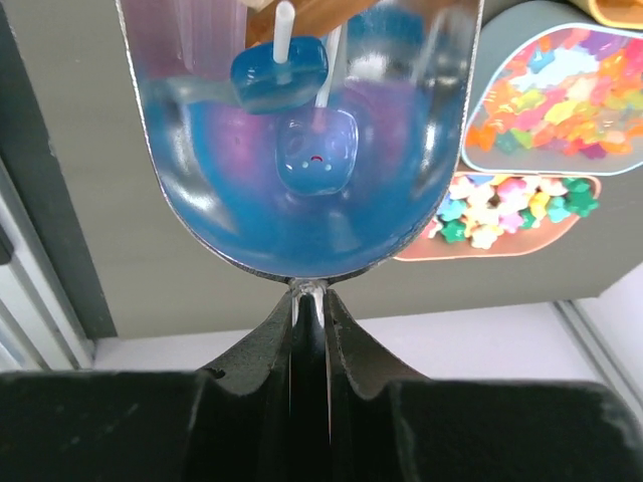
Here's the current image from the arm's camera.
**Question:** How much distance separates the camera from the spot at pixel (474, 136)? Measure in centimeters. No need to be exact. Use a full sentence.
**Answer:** The z-distance from the camera to the spot at pixel (474, 136) is 29 centimeters.

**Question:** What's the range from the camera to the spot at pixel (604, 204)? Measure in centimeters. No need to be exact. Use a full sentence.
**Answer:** From where the picture was taken, the spot at pixel (604, 204) is about 43 centimeters away.

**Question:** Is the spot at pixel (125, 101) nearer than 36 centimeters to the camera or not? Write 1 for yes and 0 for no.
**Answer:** 1

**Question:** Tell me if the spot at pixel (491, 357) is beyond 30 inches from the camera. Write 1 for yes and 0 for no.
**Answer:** 0

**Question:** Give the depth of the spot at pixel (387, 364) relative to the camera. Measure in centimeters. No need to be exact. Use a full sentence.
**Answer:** The distance from the camera to the spot at pixel (387, 364) is 8 centimeters.

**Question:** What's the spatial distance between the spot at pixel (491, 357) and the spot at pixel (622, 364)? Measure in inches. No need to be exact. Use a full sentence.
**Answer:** The Euclidean distance from the spot at pixel (491, 357) to the spot at pixel (622, 364) measures 8 inches.

